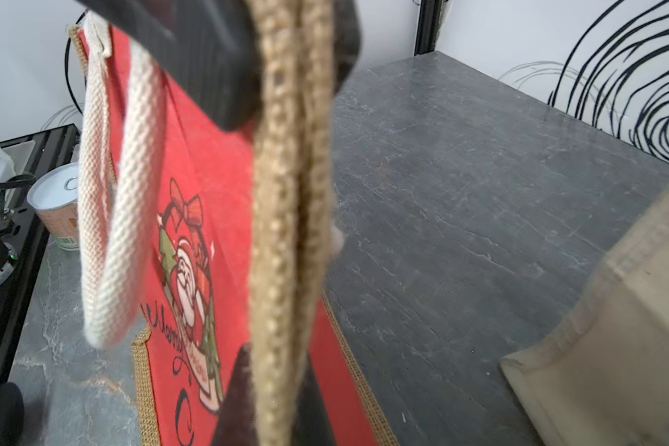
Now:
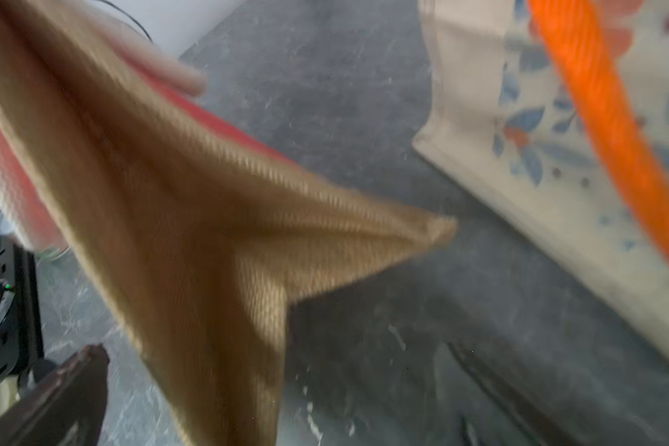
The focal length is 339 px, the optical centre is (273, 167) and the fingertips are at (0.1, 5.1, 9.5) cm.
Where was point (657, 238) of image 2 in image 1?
out of view
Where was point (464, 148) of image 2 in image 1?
[572, 420]
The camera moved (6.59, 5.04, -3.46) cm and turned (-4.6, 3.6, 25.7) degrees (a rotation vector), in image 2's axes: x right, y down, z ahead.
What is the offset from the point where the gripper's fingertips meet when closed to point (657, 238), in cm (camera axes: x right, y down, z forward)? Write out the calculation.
In image 1: out of view, so can't triangulate
Depth: about 11.4 cm
Right of the camera: about 13.0 cm
Down from the camera: about 2.2 cm
Offset = (right, down, depth) - fingertips = (13.0, 2.2, 11.4) - (0.1, 5.1, 9.5) = (12.9, -2.9, 1.9) cm
Between the fingers? no
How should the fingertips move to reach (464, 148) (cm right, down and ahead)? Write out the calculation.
In image 1: (572, 420)
Lens distortion: small
Corrected for the turn = (572, 420) rotated by (4.6, -3.6, -25.7) degrees = (592, 236)
Disparity in x = 592 - 464 = 128 px
Pixels from centre = 592 - 273 = 319 px
Depth = (focal length * move right - pixels from centre * move ahead) / disparity = (339 * 6.59 - 319 * (-3.46)) / 128 = (2234.01 - (-1103.74)) / 128 = 3337.75 / 128 = 26.1 cm
Right of the camera = (x - centre x) * depth / focal length = (464 - 273) * 26.1 / 339 = 14.7 cm
Down from the camera = (y - centre y) * depth / focal length = (148 - 167) * 26.1 / 339 = -1.5 cm
Offset = (right, down, depth) - fingertips = (14.7, -1.5, 26.1) - (0.1, 5.1, 9.5) = (14.6, -6.6, 16.6) cm
Between the fingers? no
